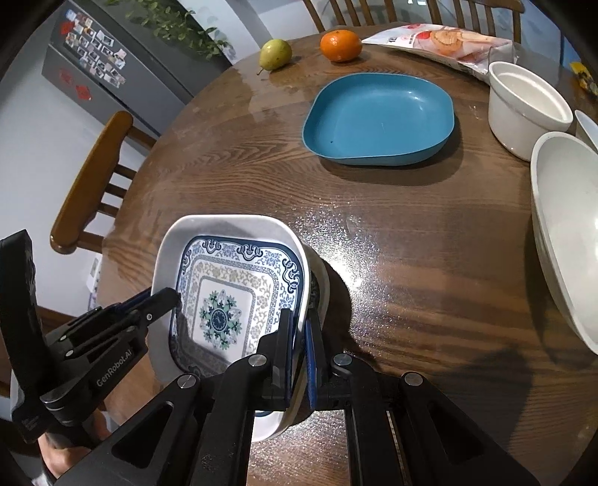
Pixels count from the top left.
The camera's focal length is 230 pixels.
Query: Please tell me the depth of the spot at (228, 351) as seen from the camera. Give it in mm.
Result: 141 mm or so.
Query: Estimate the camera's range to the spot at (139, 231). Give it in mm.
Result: Its depth is about 293 mm.
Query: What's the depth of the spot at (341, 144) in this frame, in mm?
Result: Close to 186 mm.
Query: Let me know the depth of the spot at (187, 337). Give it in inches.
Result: It's roughly 6 in from the lens.
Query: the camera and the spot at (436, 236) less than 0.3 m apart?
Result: yes
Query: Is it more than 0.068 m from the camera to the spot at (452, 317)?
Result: yes
